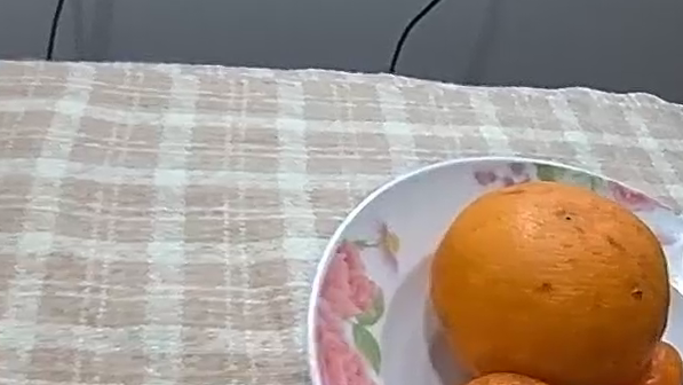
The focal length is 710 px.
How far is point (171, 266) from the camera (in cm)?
23.7
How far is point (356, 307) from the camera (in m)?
0.21
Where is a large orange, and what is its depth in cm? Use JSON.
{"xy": [546, 282], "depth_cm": 18.9}
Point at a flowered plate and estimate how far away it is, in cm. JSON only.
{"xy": [380, 364], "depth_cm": 20.5}
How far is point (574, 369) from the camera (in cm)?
19.0
